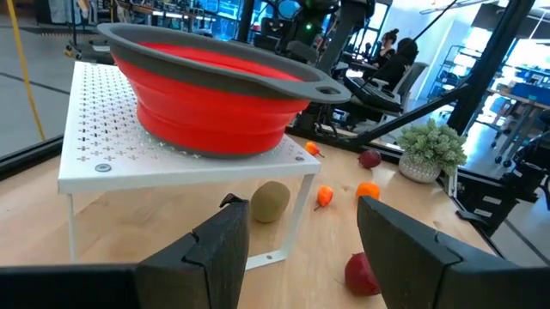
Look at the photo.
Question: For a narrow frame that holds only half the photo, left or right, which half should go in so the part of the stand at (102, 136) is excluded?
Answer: Right

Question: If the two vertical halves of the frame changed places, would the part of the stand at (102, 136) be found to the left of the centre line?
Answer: No

